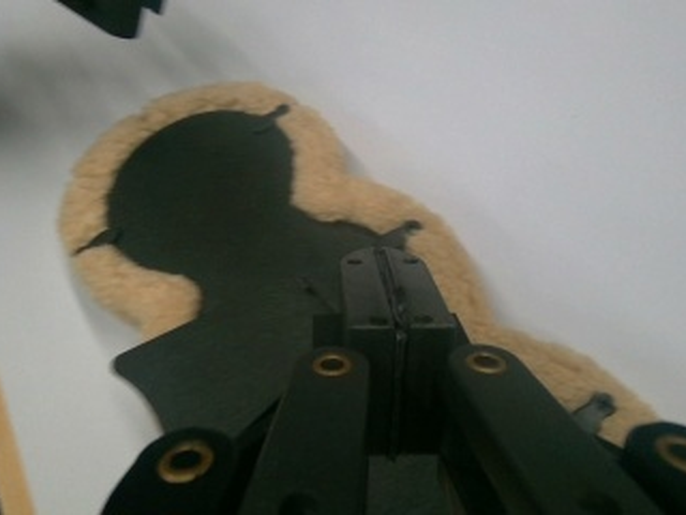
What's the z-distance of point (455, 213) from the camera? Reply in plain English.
It's about 22.2 cm away.

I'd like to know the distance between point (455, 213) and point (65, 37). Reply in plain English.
They're about 29.5 cm apart.

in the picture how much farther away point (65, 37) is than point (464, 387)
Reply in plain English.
by 25.2 cm

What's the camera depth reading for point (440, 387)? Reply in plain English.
Roughly 7.8 cm from the viewpoint.

